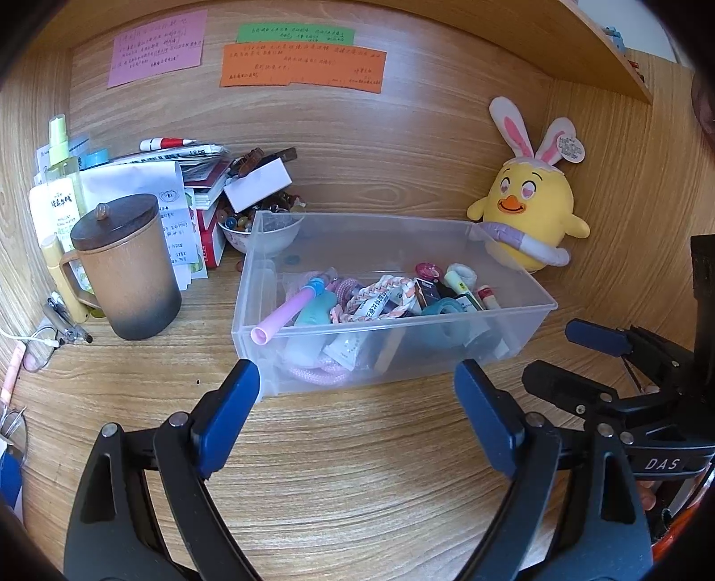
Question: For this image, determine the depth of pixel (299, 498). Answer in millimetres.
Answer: approximately 129 millimetres

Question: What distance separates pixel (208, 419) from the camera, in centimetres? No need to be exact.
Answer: approximately 7 centimetres

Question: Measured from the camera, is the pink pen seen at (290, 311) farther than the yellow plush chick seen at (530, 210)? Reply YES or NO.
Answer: NO

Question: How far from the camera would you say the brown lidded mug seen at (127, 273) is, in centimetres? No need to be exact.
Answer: approximately 16 centimetres

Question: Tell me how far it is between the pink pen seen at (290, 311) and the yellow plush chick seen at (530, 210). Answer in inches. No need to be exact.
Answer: approximately 13 inches

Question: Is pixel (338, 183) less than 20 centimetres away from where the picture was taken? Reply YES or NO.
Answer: NO

